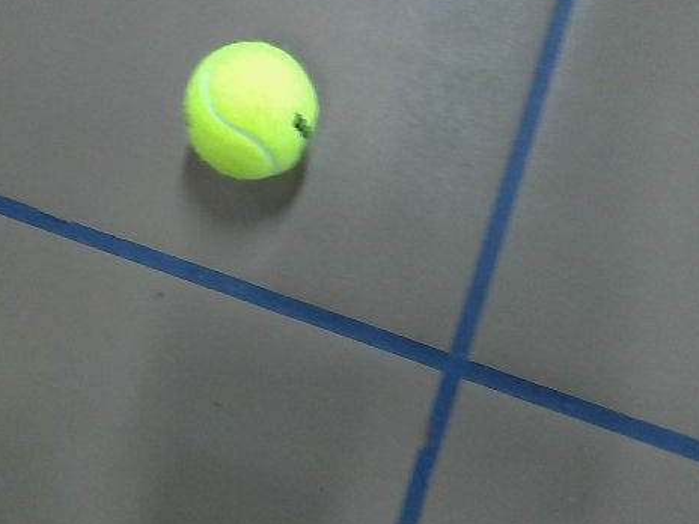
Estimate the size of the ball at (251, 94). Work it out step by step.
Real span ≈ 6.6 cm
Opposite edges: (251, 41), (251, 178)
Apparent span = 178 - 41 = 137 px
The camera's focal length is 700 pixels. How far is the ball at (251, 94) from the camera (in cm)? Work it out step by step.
Distance = focal length × real span / apparent span = 700 × 6.6 / 137 = 33.7 cm
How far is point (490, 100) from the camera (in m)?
0.381
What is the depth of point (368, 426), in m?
0.353
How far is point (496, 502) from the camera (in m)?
0.344
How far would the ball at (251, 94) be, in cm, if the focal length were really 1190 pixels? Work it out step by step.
Distance = focal length × real span / apparent span = 1190 × 6.6 / 137 = 57.3 cm
